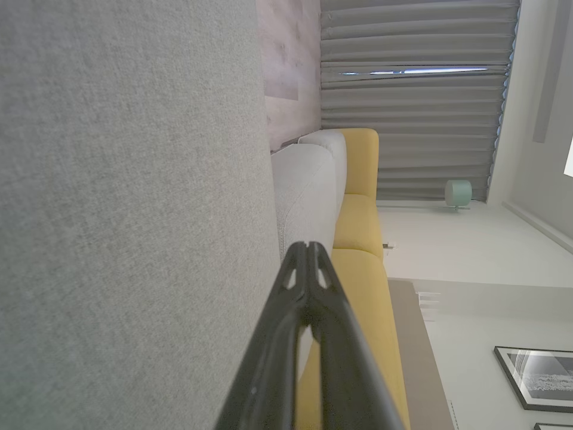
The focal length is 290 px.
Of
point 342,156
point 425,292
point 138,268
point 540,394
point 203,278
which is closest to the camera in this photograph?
point 138,268

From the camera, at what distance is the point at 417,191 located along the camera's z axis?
3569mm

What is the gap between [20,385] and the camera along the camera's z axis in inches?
3.78

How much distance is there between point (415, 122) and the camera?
3322mm

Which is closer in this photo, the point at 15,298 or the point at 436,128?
the point at 15,298

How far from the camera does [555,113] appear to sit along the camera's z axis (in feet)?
8.43

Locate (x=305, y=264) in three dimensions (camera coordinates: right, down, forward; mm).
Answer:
(6, 15, 90)

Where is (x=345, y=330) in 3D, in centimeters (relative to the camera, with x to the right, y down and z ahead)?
(1.4, 2.7, 6.7)

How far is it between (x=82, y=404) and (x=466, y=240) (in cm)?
287.2

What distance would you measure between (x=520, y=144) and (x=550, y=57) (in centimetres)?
87.1

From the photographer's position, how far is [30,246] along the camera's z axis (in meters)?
0.10

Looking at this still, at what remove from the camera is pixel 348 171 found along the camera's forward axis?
2.79 metres

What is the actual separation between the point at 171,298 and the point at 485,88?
3.91 m

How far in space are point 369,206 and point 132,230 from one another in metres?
2.48

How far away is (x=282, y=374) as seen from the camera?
6.0 cm

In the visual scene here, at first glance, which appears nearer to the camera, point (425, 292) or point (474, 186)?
point (425, 292)

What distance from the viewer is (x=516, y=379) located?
55.36 inches

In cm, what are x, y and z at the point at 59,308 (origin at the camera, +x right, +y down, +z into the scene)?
(-8.4, 3.5, 10.9)

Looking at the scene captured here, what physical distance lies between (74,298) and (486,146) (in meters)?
4.01

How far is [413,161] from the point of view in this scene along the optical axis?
3463 millimetres

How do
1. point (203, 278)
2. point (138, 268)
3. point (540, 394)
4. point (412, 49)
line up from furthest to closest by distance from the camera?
point (412, 49), point (540, 394), point (203, 278), point (138, 268)

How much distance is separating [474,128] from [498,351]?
8.425ft

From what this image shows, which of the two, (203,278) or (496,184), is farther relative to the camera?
(496,184)
